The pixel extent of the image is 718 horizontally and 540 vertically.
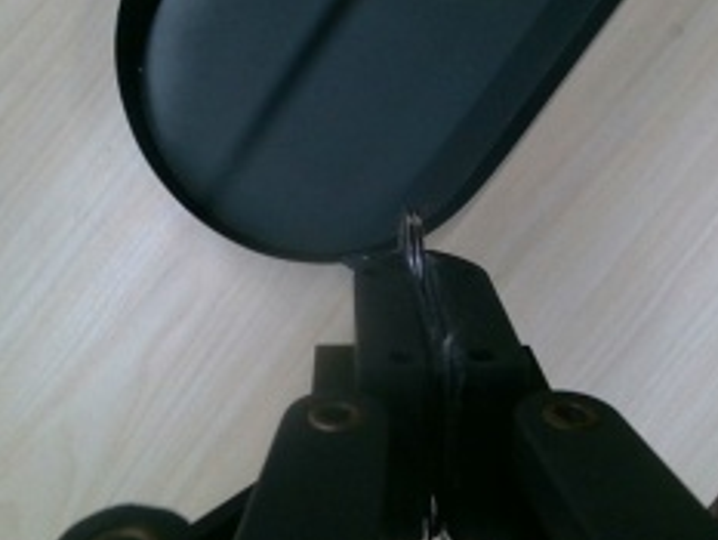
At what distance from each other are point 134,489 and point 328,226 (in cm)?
14.4

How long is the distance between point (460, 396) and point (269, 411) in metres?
0.22

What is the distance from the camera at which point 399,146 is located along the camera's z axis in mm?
280

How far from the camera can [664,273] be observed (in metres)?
0.29

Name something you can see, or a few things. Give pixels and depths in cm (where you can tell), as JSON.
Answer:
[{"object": "thin ring", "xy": [411, 239]}, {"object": "tray", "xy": [346, 66], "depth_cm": 27.4}]

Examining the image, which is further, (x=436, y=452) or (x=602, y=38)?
(x=602, y=38)

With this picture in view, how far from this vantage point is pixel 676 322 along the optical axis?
11.64 inches

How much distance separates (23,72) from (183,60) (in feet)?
0.21

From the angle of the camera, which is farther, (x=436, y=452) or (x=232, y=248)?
(x=232, y=248)

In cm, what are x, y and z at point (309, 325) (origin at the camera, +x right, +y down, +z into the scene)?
(-2.1, 2.4, 28.6)

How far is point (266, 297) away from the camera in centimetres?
28.3

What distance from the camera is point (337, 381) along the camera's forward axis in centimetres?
9.1

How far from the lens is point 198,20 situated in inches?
10.54

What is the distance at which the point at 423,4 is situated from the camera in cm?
27.3

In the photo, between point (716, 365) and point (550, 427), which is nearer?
point (550, 427)

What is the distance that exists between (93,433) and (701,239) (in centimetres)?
27.7

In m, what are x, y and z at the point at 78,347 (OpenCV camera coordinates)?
(-0.120, 0.033, 0.283)

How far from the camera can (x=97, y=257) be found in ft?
0.91
